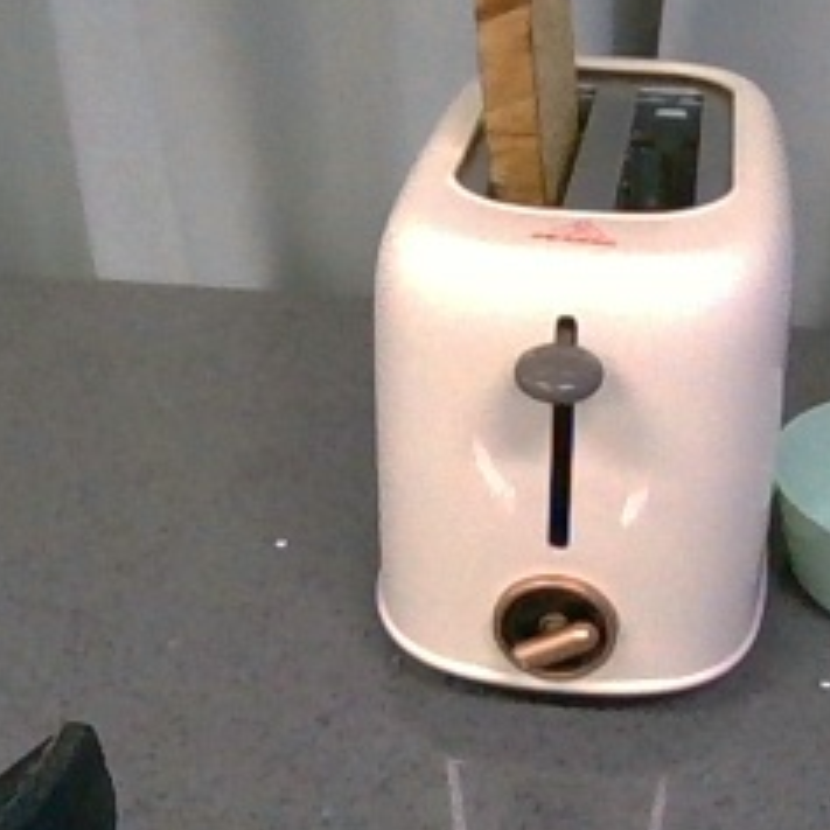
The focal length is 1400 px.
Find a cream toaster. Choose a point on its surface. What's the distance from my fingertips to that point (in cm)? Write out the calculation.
Where the fingertips would meet: pixel (652, 784), depth ≈ 10.2 cm
Cream toaster: pixel (583, 355), depth ≈ 37.4 cm
Forward = object depth - fingertip depth = 37.4 - 10.2 = 27.2 cm
Right of the fingertips ≈ 0.5 cm
Down from the fingertips ≈ -5.7 cm
Distance = √(forward² + right² + down²) = √(27.2² + 0.5² + (-5.7)²) = 27.8 cm
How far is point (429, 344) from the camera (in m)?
0.405
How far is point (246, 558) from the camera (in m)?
0.546
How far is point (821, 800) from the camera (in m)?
0.440
